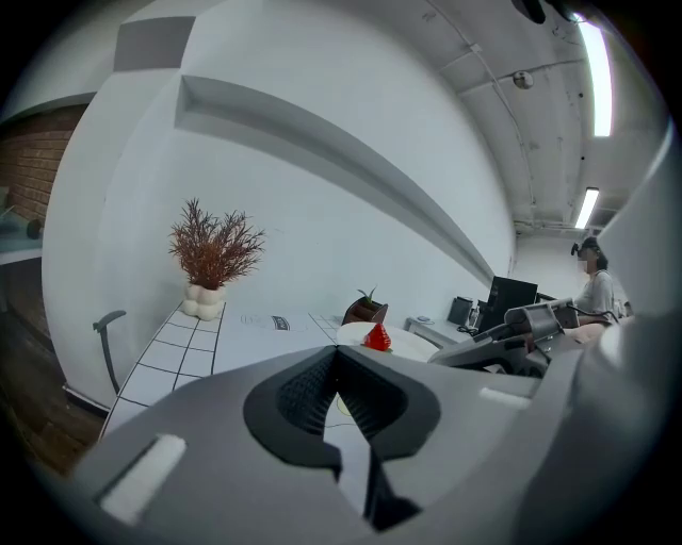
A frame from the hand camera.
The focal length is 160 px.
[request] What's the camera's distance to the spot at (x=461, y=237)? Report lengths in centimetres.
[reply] 110.3
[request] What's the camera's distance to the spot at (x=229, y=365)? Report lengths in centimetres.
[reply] 21.5
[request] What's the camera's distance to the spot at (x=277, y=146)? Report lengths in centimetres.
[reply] 51.1
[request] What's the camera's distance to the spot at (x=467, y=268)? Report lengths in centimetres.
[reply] 145.9
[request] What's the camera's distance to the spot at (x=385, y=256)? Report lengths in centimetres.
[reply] 85.2
